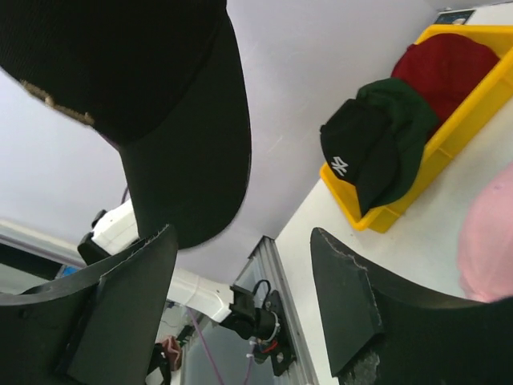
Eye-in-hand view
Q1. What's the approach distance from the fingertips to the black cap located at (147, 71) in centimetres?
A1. 6.5 centimeters along the approach axis.

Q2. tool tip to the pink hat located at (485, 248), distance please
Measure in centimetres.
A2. Distance is 14.2 centimeters.

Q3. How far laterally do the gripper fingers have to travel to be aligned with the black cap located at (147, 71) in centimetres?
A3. From here, 4.9 centimeters to the left.

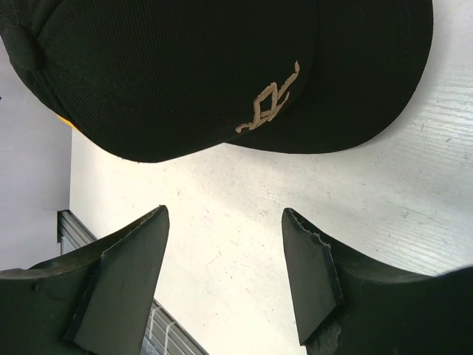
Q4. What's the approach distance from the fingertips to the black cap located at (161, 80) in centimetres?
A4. 2.4 centimeters along the approach axis.

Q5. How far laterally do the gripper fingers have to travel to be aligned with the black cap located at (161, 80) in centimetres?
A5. From here, 2.4 centimeters to the left.

